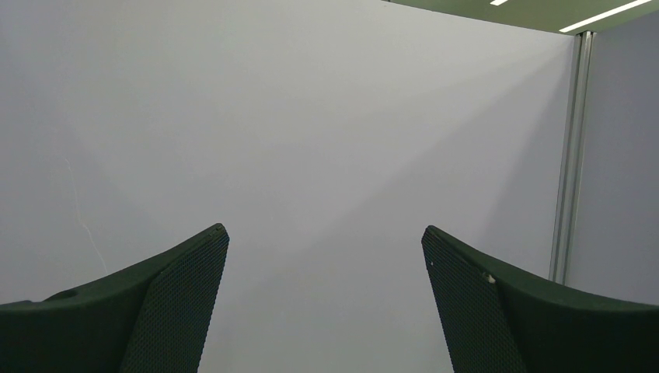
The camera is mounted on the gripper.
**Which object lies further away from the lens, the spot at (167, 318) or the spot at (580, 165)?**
the spot at (580, 165)

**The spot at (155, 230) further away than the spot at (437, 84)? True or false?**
false

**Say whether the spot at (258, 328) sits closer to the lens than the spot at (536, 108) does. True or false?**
true

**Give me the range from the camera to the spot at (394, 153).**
approx. 686 millimeters

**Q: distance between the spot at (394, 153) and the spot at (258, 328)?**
approx. 435 millimeters

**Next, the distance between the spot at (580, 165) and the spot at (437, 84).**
approx. 431 millimeters

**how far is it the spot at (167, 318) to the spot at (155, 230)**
approx. 537 millimeters

